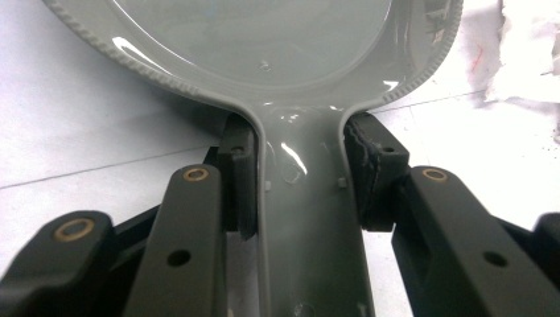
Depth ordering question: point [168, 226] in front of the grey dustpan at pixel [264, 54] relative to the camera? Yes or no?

Yes

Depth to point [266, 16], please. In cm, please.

12.3 centimeters

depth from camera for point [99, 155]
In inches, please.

4.0 inches

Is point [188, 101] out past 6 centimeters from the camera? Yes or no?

Yes

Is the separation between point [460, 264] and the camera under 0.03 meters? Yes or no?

No

